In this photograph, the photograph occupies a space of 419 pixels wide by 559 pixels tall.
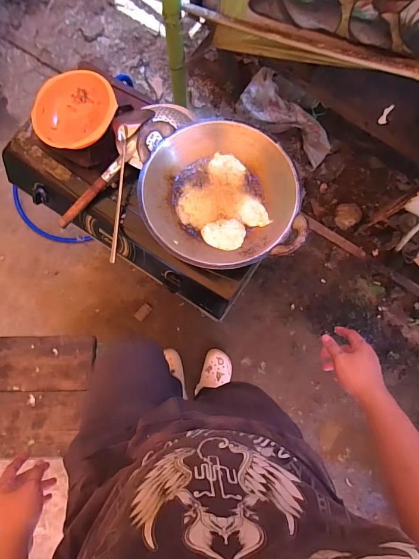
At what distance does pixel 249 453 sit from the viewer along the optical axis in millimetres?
341

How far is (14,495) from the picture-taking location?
1.614ft

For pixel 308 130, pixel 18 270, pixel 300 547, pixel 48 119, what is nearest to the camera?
pixel 300 547

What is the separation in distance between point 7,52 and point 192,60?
794 mm

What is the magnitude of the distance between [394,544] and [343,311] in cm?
119.2

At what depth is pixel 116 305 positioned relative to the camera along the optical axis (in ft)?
4.414

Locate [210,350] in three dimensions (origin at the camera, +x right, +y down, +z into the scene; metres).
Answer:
(0.006, 0.280, 1.321)

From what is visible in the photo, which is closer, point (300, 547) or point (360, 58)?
point (300, 547)

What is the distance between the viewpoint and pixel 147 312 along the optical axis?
1349 millimetres

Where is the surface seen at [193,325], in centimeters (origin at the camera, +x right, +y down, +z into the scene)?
(-6.4, 18.4, 134.7)

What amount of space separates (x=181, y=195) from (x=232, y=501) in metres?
0.602

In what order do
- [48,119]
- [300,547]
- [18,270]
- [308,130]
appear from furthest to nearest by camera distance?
[18,270], [308,130], [48,119], [300,547]

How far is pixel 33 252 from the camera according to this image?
1401mm

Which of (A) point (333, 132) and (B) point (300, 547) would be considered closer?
(B) point (300, 547)

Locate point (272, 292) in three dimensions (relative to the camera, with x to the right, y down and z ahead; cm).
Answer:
(25.5, 5.4, 135.4)

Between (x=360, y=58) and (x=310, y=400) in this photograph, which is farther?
(x=310, y=400)

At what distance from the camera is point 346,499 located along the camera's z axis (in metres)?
1.233

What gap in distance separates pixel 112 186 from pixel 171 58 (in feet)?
1.841

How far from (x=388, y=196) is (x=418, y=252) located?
25.5 cm

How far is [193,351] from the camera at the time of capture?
134.5 centimetres

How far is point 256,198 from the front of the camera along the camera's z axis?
0.738 m

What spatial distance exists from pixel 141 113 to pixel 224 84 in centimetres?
69.8

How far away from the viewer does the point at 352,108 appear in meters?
1.101
